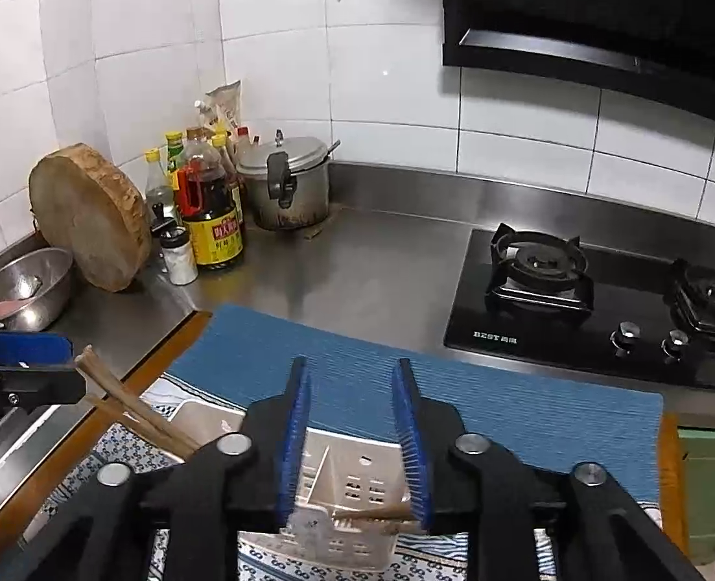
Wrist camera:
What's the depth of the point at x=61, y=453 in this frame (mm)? about 401 mm
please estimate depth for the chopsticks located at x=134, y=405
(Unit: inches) about 9.8 in
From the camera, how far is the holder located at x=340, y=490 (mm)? about 320 mm
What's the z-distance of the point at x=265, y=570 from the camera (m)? about 0.308 m
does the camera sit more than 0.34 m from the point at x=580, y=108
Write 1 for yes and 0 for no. 1
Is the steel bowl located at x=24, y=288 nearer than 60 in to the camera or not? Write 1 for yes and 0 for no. 1
